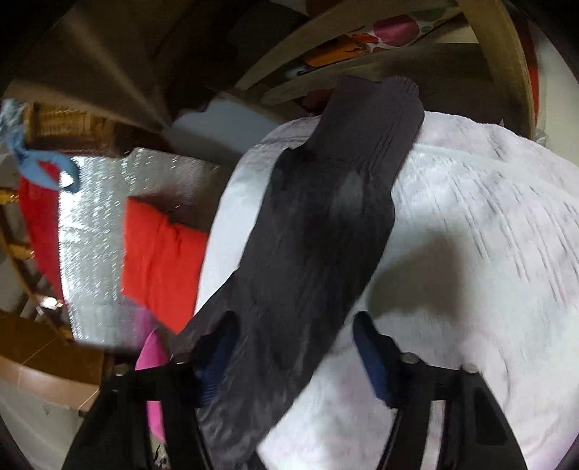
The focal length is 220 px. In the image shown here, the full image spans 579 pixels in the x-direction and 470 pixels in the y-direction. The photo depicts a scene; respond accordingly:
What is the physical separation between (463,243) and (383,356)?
6.5 cm

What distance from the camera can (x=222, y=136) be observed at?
2.229 ft

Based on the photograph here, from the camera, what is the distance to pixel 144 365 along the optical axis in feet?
2.03

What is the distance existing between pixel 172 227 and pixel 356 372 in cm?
63.2

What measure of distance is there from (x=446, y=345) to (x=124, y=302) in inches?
41.46

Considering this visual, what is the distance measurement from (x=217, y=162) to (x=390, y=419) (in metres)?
0.81

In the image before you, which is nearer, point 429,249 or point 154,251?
point 429,249

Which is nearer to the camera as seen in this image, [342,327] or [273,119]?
[342,327]

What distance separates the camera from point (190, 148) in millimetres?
644

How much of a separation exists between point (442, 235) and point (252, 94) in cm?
74.6

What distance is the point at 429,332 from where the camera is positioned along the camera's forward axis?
9.0 centimetres

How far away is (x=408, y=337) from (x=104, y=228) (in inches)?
35.35

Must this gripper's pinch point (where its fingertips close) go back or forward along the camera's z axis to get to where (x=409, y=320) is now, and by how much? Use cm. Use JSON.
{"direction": "back", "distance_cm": 2.8}

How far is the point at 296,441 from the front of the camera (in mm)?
147

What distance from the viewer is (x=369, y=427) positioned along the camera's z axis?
3.96 inches

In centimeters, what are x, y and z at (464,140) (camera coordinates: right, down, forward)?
(9.8, -6.6, 8.7)

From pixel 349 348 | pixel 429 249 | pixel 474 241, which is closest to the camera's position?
pixel 474 241

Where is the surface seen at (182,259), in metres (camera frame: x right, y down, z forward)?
(-0.322, 0.013, 0.584)

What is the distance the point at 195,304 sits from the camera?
607 millimetres

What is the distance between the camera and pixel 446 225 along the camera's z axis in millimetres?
91

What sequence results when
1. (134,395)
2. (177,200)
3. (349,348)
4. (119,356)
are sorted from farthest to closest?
(119,356) > (177,200) > (349,348) > (134,395)

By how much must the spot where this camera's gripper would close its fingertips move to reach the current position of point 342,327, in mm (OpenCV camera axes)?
(28, 7, -4)

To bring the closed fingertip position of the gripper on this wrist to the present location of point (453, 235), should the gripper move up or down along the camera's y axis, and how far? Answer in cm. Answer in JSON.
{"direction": "up", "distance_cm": 4.6}

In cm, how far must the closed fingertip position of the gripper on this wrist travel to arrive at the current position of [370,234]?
6.4

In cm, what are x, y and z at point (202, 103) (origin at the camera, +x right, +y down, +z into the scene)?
(-30.0, -49.5, 56.2)

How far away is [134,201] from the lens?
1.951 ft

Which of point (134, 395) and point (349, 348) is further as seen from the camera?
point (349, 348)
